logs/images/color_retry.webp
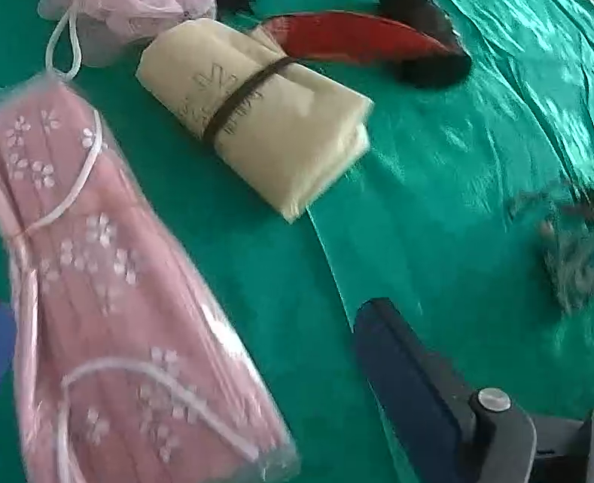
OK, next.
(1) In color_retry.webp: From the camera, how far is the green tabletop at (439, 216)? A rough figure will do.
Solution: about 0.24 m
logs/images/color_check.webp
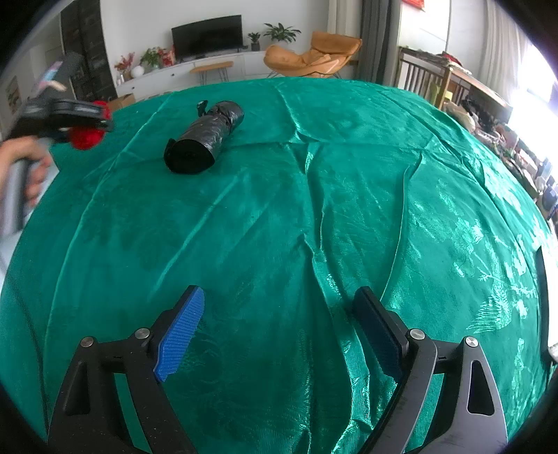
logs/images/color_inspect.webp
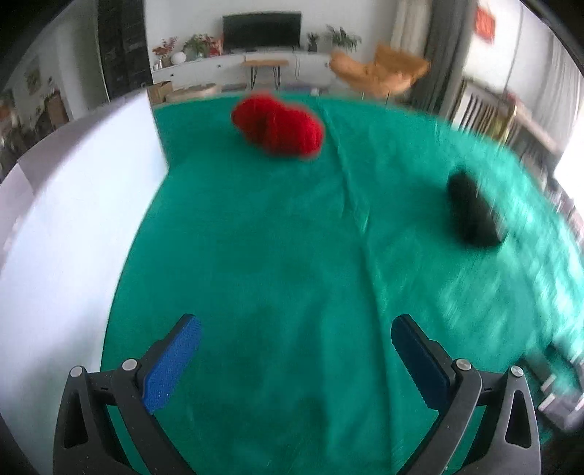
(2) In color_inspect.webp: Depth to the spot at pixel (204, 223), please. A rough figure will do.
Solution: about 0.17 m
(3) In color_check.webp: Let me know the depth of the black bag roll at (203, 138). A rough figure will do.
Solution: about 0.17 m
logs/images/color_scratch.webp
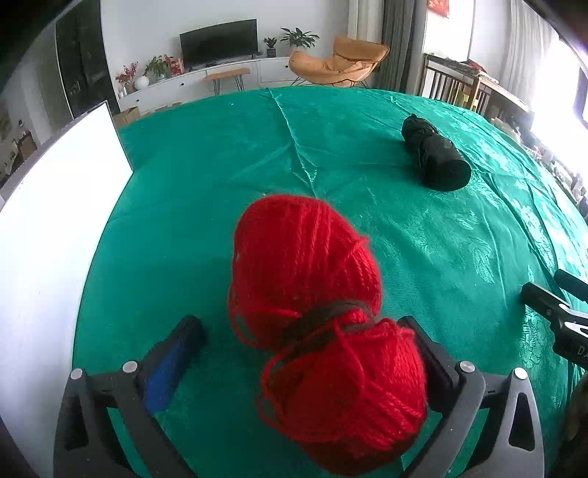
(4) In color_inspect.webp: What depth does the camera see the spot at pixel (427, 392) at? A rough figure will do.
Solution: about 0.06 m
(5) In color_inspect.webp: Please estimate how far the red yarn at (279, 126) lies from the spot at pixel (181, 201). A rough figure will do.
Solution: about 0.13 m
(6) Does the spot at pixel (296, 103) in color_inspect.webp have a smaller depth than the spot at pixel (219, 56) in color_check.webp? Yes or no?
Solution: yes
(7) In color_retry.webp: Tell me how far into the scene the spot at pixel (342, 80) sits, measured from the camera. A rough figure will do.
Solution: about 0.27 m
